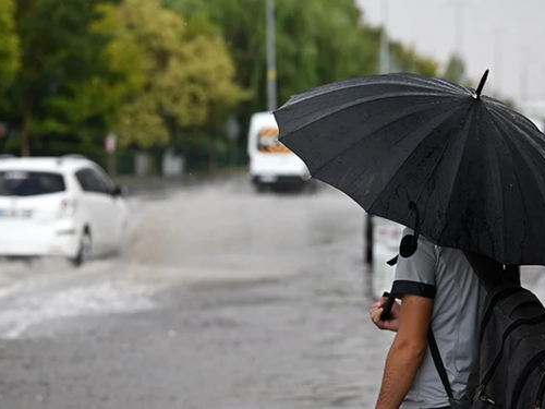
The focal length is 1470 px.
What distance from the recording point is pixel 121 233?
22.9 meters

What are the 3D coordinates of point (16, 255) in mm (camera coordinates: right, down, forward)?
(-3404, 682, 19564)

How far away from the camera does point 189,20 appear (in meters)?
75.4

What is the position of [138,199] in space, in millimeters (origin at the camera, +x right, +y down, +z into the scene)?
(-4334, -177, 47713)

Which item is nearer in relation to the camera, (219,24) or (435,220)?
(435,220)

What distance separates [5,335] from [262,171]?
40.5 metres

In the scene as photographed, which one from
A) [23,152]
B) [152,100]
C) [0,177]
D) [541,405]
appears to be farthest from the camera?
[152,100]

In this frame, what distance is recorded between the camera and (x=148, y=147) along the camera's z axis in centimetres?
7944

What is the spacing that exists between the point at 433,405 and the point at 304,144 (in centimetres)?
92

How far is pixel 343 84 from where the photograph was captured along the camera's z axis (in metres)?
4.80

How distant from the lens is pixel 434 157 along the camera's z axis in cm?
434

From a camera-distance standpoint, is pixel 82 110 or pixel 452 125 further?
pixel 82 110

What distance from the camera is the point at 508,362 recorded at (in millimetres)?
3984

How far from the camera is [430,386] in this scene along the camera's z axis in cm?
432

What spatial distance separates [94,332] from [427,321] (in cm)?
915

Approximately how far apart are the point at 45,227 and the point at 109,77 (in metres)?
35.2

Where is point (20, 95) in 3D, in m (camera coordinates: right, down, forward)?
(-8.61, -3.72, 50.14)

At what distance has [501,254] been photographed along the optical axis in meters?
4.21

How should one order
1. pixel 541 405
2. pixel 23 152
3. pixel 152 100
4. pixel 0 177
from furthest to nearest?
pixel 152 100 > pixel 23 152 > pixel 0 177 > pixel 541 405

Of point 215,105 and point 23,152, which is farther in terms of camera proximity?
point 215,105

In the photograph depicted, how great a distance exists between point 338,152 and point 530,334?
0.91 metres

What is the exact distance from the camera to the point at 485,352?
13.5ft

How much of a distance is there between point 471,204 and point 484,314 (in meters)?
0.33
